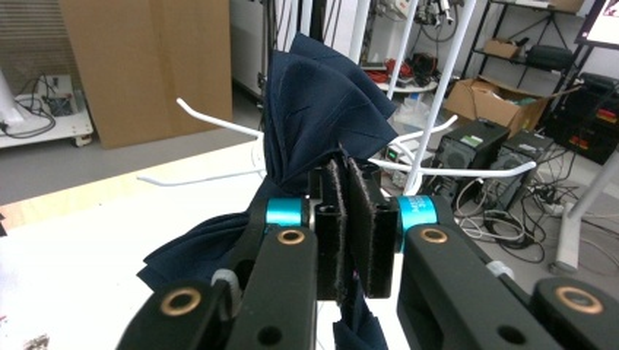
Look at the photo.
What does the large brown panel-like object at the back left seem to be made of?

Cardboard

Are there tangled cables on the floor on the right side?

Yes

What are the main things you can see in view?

Gripper, dark blue cloth, white rack, cardboard boxes, cables, shelves

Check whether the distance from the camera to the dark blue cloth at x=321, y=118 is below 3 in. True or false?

False.

